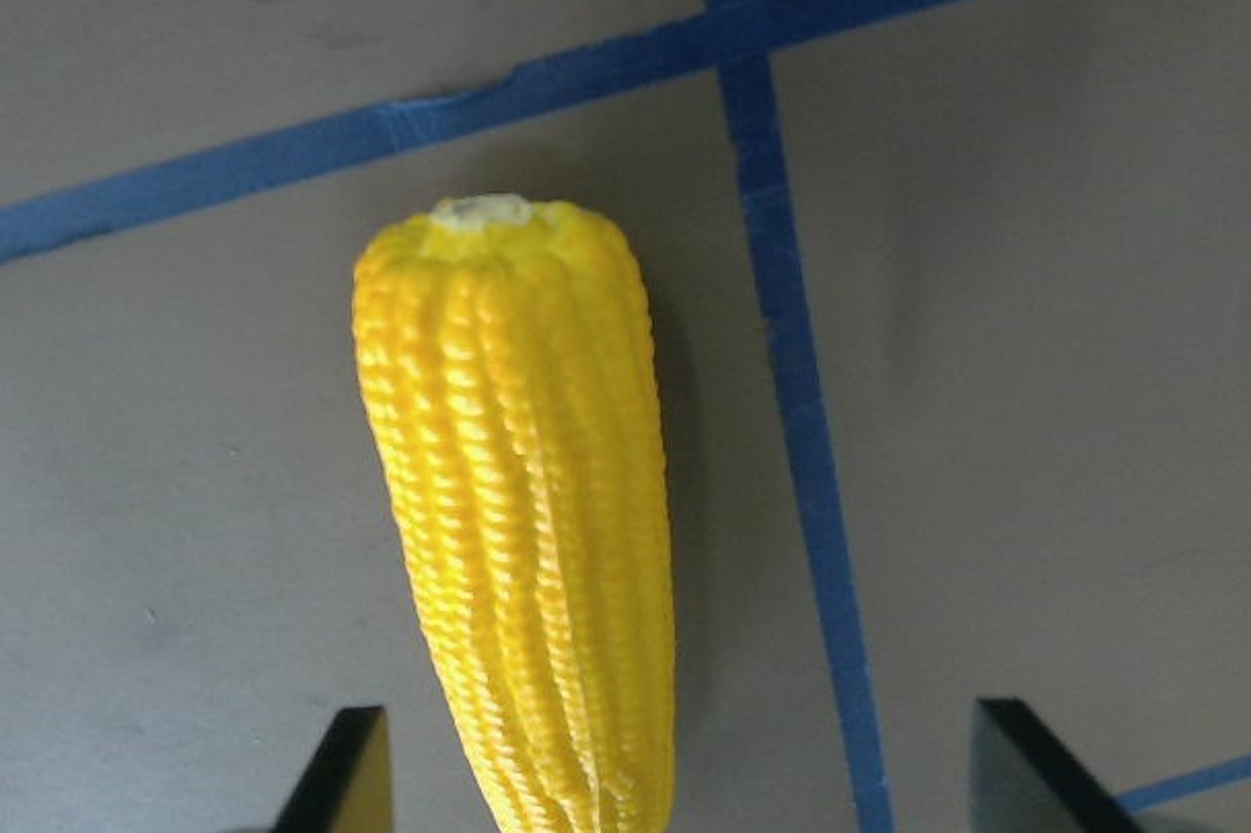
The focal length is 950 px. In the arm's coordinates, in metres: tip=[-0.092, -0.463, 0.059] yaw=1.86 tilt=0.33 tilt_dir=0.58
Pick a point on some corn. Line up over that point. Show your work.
Corn: at (503, 330)
Where the gripper would land: (651, 638)
Error right in the image ~ -0.024 m
Error up in the image ~ 0.066 m
Image right, in the arm's axes = (cos(yaw), sin(yaw)) = (cos(1.86), sin(1.86)) = (-0.285, 0.958)
Image up, in the arm's axes = (-sin(yaw), cos(yaw)) = (-0.958, -0.285)
Move = error right * image right + error up * image up = -0.024 * (-0.285, 0.958) + 0.066 * (-0.958, -0.285) = (-0.056, -0.042) m
Goal = tip + move = (-0.092, -0.463) + (-0.056, -0.042) = (-0.148, -0.505) m
Length of the move = sqrt((-0.056)**2 + (-0.042)**2) = 0.070 m
Lined up before the move (within 0.02 m)? 0.070 >= 0.02, so no
